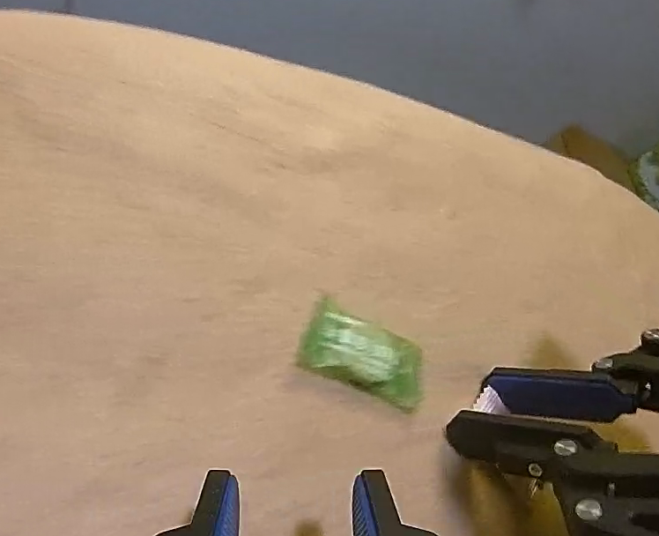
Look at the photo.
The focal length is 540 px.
closest to lens, the surface at (627, 533) or the surface at (300, 280) ... the surface at (627, 533)
the surface at (622, 142) to the surface at (627, 533) dist ... 943 mm
the surface at (622, 142) z distance from camera ... 862 mm
depth to the surface at (186, 348) ... 163 mm
distance between the surface at (300, 280) and the surface at (232, 226) ... 31 mm
depth order the surface at (232, 226) vs the surface at (159, 334) - farther ... the surface at (232, 226)
the surface at (403, 266) depth from viewpoint ... 215 mm
